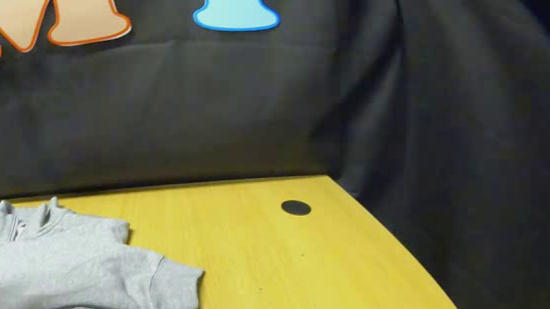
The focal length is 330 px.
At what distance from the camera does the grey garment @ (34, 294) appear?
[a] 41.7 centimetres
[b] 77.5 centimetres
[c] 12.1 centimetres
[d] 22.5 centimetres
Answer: d
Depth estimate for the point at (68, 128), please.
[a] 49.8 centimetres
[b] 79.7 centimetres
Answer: a
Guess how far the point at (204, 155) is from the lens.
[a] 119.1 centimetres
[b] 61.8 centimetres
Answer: b
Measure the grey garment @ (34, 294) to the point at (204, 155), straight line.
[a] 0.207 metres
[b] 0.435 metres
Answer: b
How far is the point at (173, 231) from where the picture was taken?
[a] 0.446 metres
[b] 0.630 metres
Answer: a
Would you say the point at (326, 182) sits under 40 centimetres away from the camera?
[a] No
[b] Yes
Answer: a
